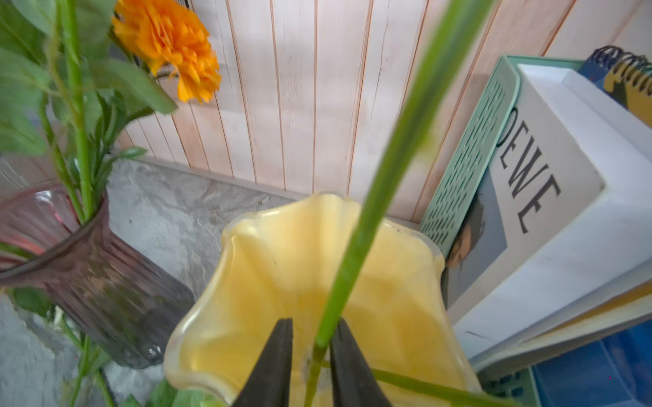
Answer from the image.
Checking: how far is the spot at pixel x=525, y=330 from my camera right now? 18.2 centimetres.
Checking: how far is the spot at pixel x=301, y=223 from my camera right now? 16.6 centimetres.
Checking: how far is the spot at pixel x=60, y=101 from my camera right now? 12.7 centimetres.
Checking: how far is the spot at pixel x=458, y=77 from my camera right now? 30.6 centimetres.
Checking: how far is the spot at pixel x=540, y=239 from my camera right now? 14.6 centimetres.
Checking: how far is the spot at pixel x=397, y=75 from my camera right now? 33.2 centimetres.
